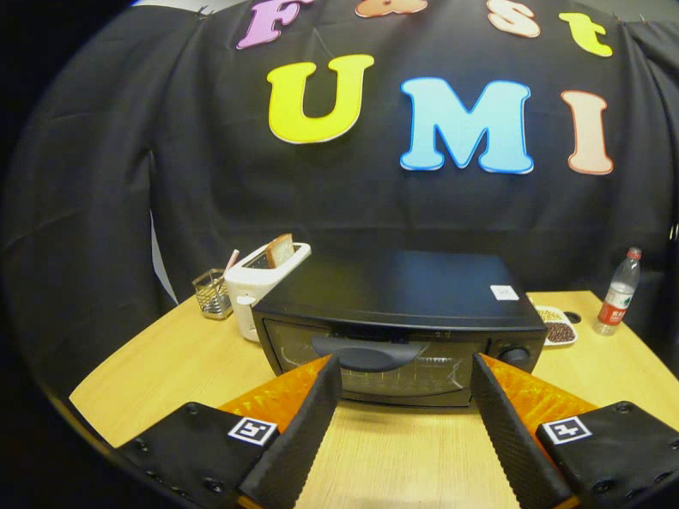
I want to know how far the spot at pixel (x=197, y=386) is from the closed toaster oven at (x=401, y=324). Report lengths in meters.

approx. 0.384 m

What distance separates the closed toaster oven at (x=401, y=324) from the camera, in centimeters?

approx. 25.9 cm

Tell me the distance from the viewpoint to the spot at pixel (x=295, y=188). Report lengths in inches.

approx. 32.8 in

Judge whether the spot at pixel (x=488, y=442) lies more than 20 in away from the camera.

no

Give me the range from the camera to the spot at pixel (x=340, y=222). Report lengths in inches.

approx. 32.6 in

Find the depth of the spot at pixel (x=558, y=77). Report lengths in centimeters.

approx. 50.9 cm

